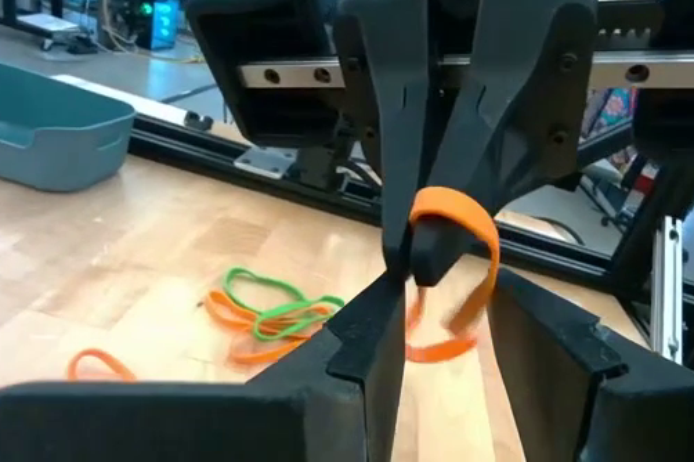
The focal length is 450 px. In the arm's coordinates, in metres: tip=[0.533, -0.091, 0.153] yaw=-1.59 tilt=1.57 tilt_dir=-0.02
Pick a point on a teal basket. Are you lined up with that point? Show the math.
Teal basket: pixel (44, 130)
Spot straight below the gripper: (444, 295)
Error right in the picture ≈ -0.261 m
Error up in the picture ≈ 0.227 m
Picture right, in the arm's axes = (cos(yaw), sin(yaw)) = (cos(-1.59), sin(-1.59)) = (-0.019, -1.000)
Picture up, in the arm's axes = (-sin(yaw), cos(yaw)) = (1.000, -0.019)
Move = error right · picture right + error up · picture up = -0.261 · (-0.019, -1.000) + 0.227 · (1.000, -0.019) = (0.232, 0.257) m
Goal = tip + move = (0.533, -0.091) + (0.232, 0.257) = (0.765, 0.166) m
Length of the move = √(0.232² + 0.257²) = 0.346 m
Lined up (within 0.02 m)? 0.346 ≥ 0.02, so no
